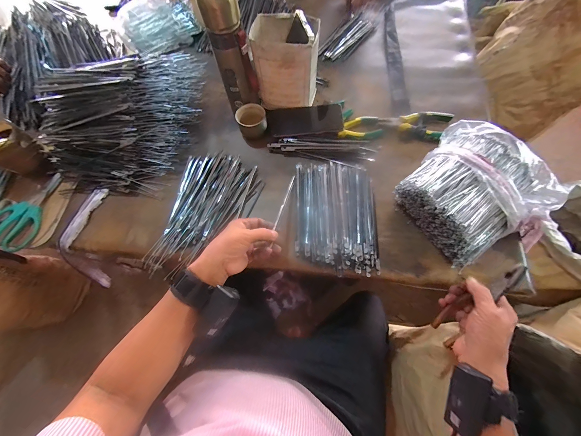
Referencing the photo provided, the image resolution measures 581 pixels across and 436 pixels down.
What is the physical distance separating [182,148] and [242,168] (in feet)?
0.482

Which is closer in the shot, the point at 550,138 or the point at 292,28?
the point at 292,28

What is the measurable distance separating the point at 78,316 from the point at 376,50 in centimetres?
143.8

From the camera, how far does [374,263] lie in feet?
1.429

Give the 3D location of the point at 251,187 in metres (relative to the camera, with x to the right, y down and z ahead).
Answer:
(-0.080, -0.063, 0.515)

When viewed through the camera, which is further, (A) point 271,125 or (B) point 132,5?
(B) point 132,5

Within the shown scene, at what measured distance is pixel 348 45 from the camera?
2.191 ft

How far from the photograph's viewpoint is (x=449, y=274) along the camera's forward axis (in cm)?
43.2

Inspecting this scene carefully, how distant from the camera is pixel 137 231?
19.09 inches

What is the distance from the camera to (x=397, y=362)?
0.615m

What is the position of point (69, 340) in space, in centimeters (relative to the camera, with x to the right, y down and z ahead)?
(-90.6, 50.1, 102.9)

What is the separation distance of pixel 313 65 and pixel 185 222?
392 mm

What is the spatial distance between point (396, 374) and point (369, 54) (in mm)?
815

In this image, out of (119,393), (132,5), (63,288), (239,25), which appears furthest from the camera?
(63,288)

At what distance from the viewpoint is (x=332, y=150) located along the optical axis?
0.531 meters

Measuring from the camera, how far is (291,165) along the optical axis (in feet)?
1.736

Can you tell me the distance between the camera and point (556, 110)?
2.607ft

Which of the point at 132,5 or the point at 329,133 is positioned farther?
the point at 132,5

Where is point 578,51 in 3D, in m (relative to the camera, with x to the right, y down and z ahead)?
(0.780, -0.452, 0.680)

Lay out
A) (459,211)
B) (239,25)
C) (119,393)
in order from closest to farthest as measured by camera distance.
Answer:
(119,393) < (459,211) < (239,25)

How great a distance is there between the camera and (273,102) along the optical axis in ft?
1.834

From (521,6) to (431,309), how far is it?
1.060m

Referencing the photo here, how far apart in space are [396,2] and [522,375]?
1.038 meters
